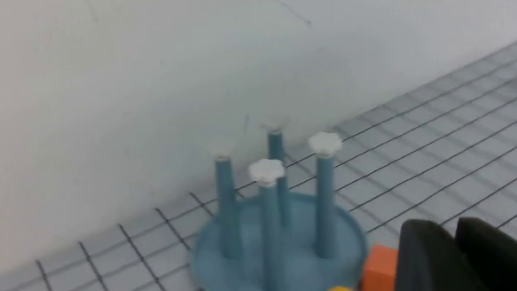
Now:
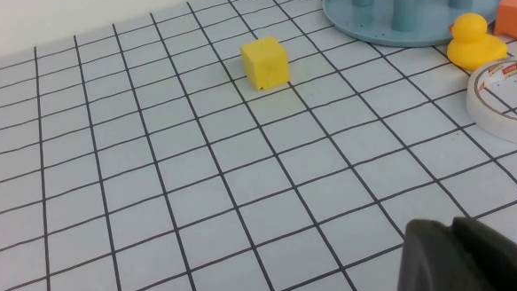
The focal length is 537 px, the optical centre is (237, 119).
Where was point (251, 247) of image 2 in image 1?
out of view
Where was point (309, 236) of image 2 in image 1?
out of view
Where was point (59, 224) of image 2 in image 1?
out of view
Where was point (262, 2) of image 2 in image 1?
[125, 256]
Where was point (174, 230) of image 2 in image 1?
out of view
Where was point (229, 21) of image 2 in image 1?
[87, 288]
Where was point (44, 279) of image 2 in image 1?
out of view
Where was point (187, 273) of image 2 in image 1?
out of view
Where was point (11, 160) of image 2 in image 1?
out of view
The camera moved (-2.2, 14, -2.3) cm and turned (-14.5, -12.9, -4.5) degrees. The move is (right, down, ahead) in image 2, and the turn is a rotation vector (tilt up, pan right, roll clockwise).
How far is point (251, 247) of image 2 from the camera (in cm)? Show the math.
In image 1: out of view, so can't triangulate
Depth by eye ~ 38.9 cm
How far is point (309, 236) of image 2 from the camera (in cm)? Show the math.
In image 1: out of view, so can't triangulate
Depth by eye ~ 39.1 cm
